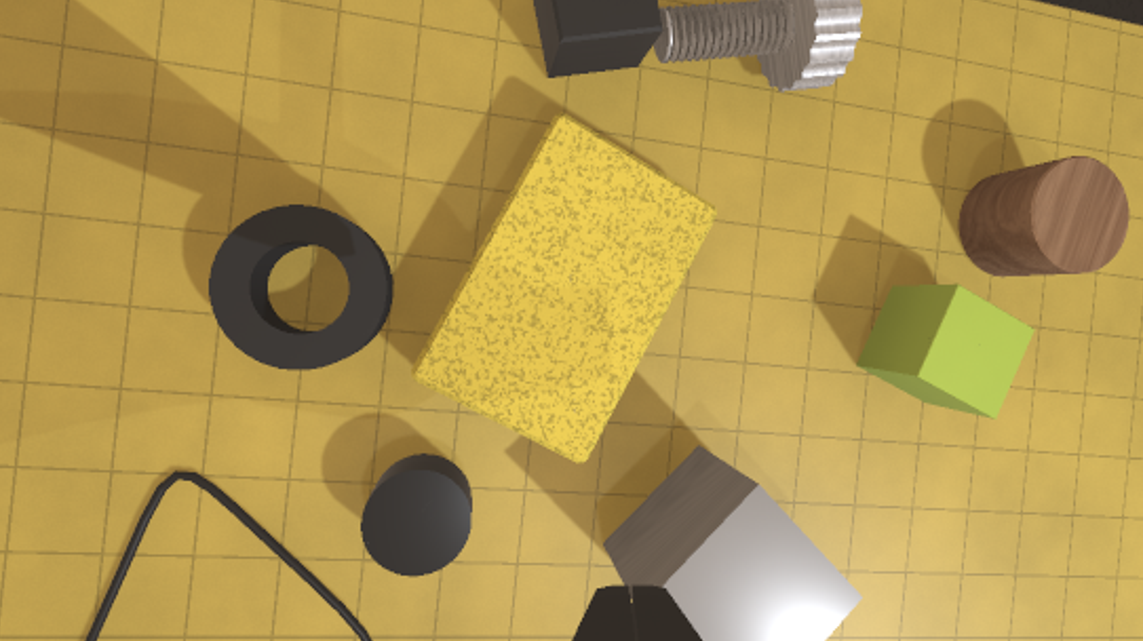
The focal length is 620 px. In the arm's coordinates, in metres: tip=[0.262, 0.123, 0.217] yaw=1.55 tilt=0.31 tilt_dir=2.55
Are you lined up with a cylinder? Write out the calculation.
Cylinder: pixel (418, 515)
Spot straight below the gripper: (557, 456)
Offset right in the picture ≈ -0.053 m
Offset up in the picture ≈ -0.012 m
Picture right, in the arm's axes = (cos(yaw), sin(yaw)) = (cos(1.55), sin(1.55)) = (0.021, 1.000)
Picture up, in the arm's axes = (-sin(yaw), cos(yaw)) = (-1.000, 0.021)
Move = offset right × picture right + offset up × picture up = -0.053 × (0.021, 1.000) + (-0.012) × (-1.000, 0.021) = (0.011, -0.053) m
New position = tip + move = (0.262, 0.123) + (0.011, -0.053) = (0.273, 0.070) m
Distance to move = √(0.011² + (-0.053)²) = 0.054 m
Lined up (within 0.02 m)? 0.054 ≥ 0.02, so no
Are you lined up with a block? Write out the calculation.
Block: pixel (734, 574)
Spot straight below the gripper: (557, 456)
Offset right in the picture ≈ 0.052 m
Offset up in the picture ≈ -0.028 m
Picture right, in the arm's axes = (cos(yaw), sin(yaw)) = (cos(1.55), sin(1.55)) = (0.021, 1.000)
Picture up, in the arm's axes = (-sin(yaw), cos(yaw)) = (-1.000, 0.021)
Move = offset right × picture right + offset up × picture up = 0.052 × (0.021, 1.000) + (-0.028) × (-1.000, 0.021) = (0.029, 0.051) m
New position = tip + move = (0.262, 0.123) + (0.029, 0.051) = (0.291, 0.174) m
Distance to move = √(0.029² + 0.051²) = 0.059 m
Lined up (within 0.02 m)? 0.059 ≥ 0.02, so no
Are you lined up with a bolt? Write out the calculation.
Bolt: pixel (783, 26)
Spot straight below the gripper: (557, 456)
Offset right in the picture ≈ 0.082 m
Offset up in the picture ≈ 0.166 m
Picture right, in the arm's axes = (cos(yaw), sin(yaw)) = (cos(1.55), sin(1.55)) = (0.021, 1.000)
Picture up, in the arm's axes = (-sin(yaw), cos(yaw)) = (-1.000, 0.021)
Move = offset right × picture right + offset up × picture up = 0.082 × (0.021, 1.000) + 0.166 × (-1.000, 0.021) = (-0.164, 0.085) m
New position = tip + move = (0.262, 0.123) + (-0.164, 0.085) = (0.098, 0.208) m
Distance to move = √((-0.164)² + 0.085²) = 0.185 m
Lined up (within 0.02 m)? 0.185 ≥ 0.02, so no
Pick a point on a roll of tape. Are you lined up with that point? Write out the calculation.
Roll of tape: pixel (254, 270)
Spot straight below the gripper: (557, 456)
Offset right in the picture ≈ -0.107 m
Offset up in the picture ≈ 0.074 m
Picture right, in the arm's axes = (cos(yaw), sin(yaw)) = (cos(1.55), sin(1.55)) = (0.021, 1.000)
Picture up, in the arm's axes = (-sin(yaw), cos(yaw)) = (-1.000, 0.021)
Move = offset right × picture right + offset up × picture up = -0.107 × (0.021, 1.000) + 0.074 × (-1.000, 0.021) = (-0.076, -0.105) m
New position = tip + move = (0.262, 0.123) + (-0.076, -0.105) = (0.186, 0.018) m
Distance to move = √((-0.076)² + (-0.105)²) = 0.130 m
Lined up (within 0.02 m)? 0.130 ≥ 0.02, so no
